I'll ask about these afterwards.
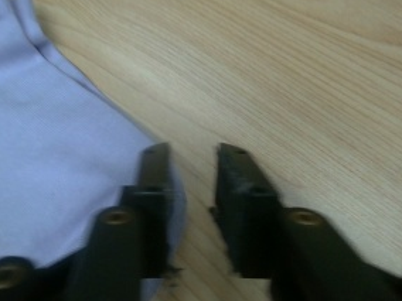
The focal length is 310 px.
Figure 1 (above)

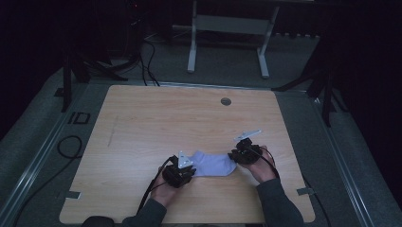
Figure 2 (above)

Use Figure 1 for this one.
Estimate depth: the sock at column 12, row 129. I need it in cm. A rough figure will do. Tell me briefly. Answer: The camera is 12 cm from the sock at column 12, row 129.
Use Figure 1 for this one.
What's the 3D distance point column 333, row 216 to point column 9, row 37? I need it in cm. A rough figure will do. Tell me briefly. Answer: Close to 16 cm.
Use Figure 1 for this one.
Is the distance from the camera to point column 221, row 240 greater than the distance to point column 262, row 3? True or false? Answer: False
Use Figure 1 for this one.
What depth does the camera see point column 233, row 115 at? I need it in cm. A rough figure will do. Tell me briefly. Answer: The depth is 15 cm.
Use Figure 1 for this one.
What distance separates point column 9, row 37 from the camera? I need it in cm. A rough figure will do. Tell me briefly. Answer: Roughly 13 cm from the viewpoint.
